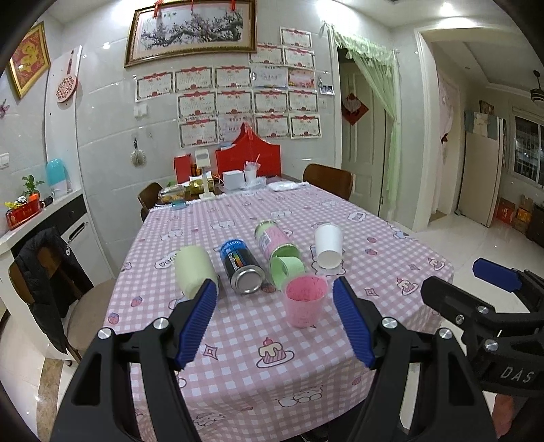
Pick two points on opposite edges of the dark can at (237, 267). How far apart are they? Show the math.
Physical span ≈ 5.8 cm
Opposite edges: (227, 275), (254, 257)
Apparent span = √((254 - 227)² + (275 - 257)²) = 32 px
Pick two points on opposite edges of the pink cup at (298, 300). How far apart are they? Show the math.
Physical span ≈ 5.7 cm
Opposite edges: (283, 300), (324, 300)
Apparent span = 324 - 283 = 41 px
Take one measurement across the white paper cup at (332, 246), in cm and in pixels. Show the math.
Physical span ≈ 5.8 cm
Opposite edges: (315, 246), (342, 246)
Apparent span = 342 - 315 = 27 px
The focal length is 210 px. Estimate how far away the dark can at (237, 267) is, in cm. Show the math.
Depth = focal length · physical span / apparent span = 210 · 5.8 / 32 = 38.1 cm
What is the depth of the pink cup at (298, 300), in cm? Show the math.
Depth = focal length · physical span / apparent span = 210 · 5.7 / 41 = 29.2 cm
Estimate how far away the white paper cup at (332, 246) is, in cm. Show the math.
Depth = focal length · physical span / apparent span = 210 · 5.8 / 27 = 45.1 cm
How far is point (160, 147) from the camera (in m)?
1.193
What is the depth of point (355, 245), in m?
0.516
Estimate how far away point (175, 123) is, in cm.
117.2
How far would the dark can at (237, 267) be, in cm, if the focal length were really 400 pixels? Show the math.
Depth = focal length · physical span / apparent span = 400 · 5.8 / 32 = 72.5 cm
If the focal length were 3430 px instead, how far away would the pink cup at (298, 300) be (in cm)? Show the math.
Depth = focal length · physical span / apparent span = 3430 · 5.7 / 41 = 476.9 cm
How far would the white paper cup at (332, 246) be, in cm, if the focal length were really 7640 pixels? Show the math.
Depth = focal length · physical span / apparent span = 7640 · 5.8 / 27 = 1641.2 cm
